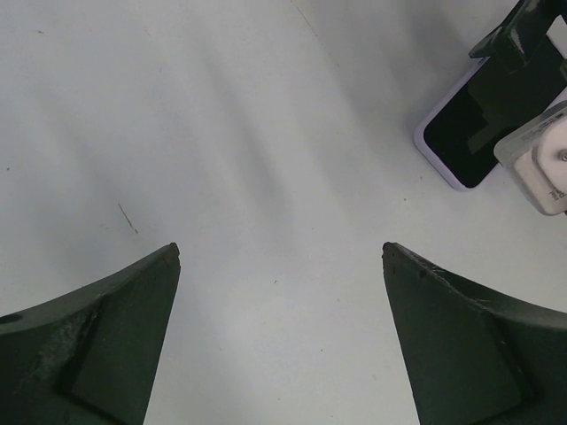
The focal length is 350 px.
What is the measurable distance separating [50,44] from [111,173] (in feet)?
0.318

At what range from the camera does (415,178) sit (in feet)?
0.957

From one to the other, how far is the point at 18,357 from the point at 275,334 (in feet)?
0.755

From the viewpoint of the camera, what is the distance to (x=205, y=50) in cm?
25.8

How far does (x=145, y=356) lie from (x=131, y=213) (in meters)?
0.162

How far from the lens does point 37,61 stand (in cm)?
24.0

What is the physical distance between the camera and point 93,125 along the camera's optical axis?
248 mm

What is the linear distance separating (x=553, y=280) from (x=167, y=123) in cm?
36.6

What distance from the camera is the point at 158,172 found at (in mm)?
257

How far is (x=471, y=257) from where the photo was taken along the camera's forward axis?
0.998ft

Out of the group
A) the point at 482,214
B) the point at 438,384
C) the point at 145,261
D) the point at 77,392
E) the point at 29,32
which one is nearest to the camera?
the point at 77,392

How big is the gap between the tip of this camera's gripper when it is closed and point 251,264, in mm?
127

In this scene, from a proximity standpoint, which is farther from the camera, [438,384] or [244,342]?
[244,342]

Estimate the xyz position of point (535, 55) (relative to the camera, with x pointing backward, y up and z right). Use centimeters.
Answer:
(-29.6, 13.8, 21.5)

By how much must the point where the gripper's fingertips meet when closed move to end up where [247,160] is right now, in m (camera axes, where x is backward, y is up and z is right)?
(-0.118, 0.060, -0.028)

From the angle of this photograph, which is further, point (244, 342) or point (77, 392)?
point (244, 342)

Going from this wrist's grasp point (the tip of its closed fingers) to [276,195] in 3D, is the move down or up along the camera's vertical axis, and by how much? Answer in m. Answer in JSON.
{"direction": "up", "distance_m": 0.033}

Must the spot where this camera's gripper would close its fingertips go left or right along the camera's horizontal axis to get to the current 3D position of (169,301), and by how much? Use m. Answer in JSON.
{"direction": "left", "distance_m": 0.046}

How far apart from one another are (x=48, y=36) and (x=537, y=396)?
31.9cm

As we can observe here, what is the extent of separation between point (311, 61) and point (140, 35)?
0.421 ft

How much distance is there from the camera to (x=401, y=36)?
28.3 cm

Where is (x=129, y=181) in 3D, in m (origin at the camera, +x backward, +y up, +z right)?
(-0.254, 0.025, -0.116)

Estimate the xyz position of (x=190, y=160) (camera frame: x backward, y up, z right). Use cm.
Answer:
(-26.0, 4.1, -7.3)

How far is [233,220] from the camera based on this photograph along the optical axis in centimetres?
26.8

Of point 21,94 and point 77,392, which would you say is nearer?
point 77,392

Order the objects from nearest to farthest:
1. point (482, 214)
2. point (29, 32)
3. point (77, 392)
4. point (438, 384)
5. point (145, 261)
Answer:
point (77, 392) → point (438, 384) → point (145, 261) → point (29, 32) → point (482, 214)

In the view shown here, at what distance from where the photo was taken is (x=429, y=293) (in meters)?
0.105
